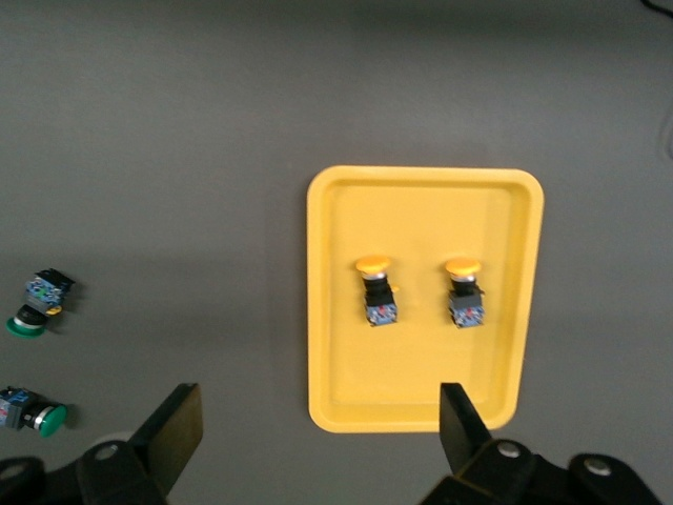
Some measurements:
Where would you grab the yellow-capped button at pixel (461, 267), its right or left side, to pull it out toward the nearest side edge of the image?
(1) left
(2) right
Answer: 2
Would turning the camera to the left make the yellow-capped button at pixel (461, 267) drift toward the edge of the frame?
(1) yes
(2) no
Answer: 1
